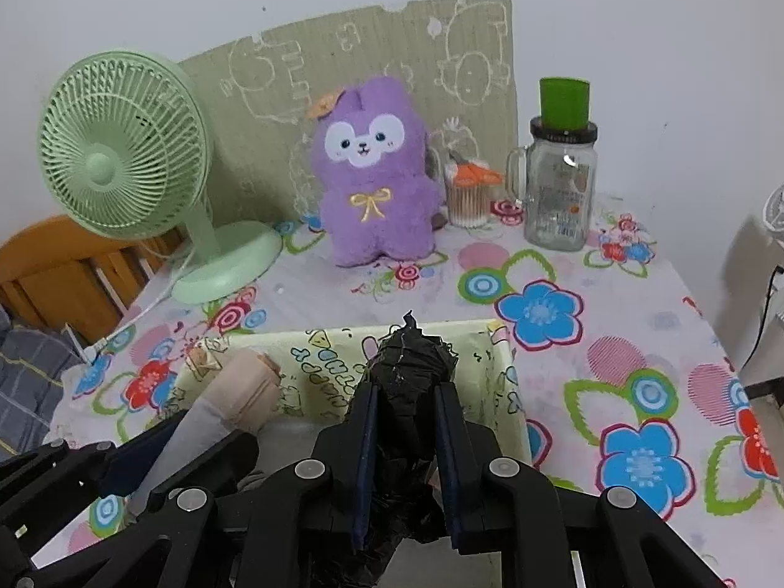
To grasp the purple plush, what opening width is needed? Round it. Around 12 cm across.
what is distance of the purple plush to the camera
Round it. Approximately 39 cm.
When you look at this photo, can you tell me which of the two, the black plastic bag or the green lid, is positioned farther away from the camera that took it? It would be the green lid.
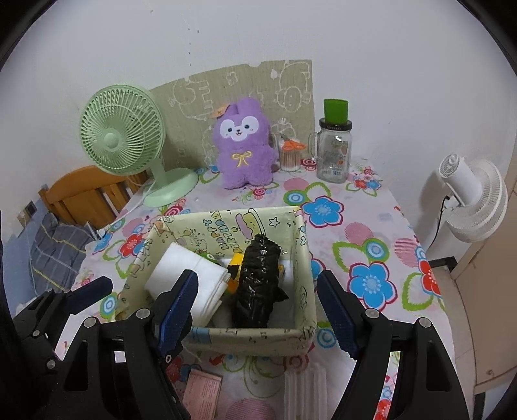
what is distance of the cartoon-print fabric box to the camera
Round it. Approximately 26 cm.
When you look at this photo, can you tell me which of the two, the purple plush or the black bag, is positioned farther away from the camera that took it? It would be the purple plush.
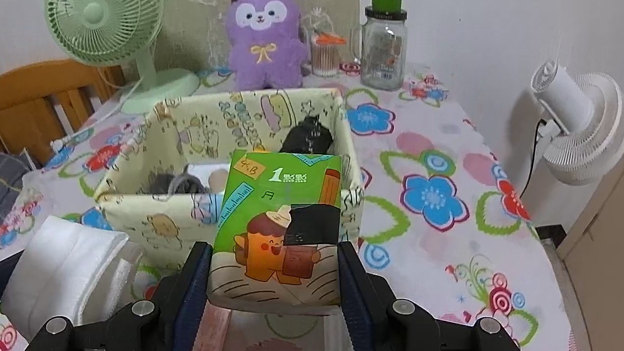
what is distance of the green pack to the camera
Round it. Approximately 11 cm.
